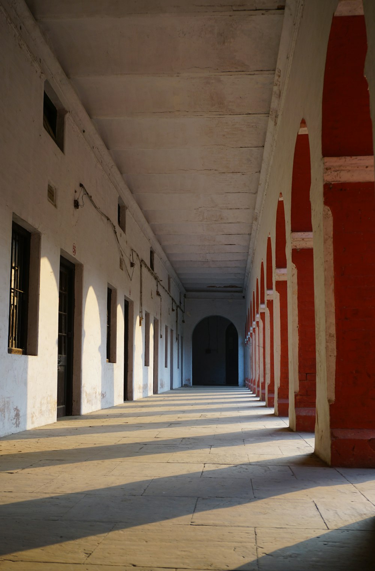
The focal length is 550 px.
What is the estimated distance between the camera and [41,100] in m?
8.20

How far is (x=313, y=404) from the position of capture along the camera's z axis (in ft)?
24.5

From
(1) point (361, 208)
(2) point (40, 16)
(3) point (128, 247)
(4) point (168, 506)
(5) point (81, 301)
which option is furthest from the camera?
(3) point (128, 247)

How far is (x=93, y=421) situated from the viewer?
8.99m

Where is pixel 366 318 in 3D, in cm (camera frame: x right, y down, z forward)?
(169, 31, 521)

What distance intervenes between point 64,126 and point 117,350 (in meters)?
5.70

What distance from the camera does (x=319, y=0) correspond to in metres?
5.60

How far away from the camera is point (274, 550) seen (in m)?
2.68

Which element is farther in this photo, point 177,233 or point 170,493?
point 177,233

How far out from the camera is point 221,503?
11.8 ft

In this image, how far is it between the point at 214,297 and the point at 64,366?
2258 centimetres

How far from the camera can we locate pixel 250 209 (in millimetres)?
16312

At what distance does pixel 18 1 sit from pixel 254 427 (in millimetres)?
6677

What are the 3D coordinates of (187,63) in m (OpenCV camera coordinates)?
(0.00, -3.47, 8.63)

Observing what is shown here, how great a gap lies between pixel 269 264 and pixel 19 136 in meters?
6.91

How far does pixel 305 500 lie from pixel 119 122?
8.82 m

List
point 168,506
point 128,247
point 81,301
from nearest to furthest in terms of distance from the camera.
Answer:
point 168,506 → point 81,301 → point 128,247

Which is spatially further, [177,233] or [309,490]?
[177,233]

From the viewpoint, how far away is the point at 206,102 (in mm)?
9945

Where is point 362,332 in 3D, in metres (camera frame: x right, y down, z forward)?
(1.65, 0.44, 5.21)

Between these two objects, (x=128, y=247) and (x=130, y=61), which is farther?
(x=128, y=247)

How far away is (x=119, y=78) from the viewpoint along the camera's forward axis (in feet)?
30.0

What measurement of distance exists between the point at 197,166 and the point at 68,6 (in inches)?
232
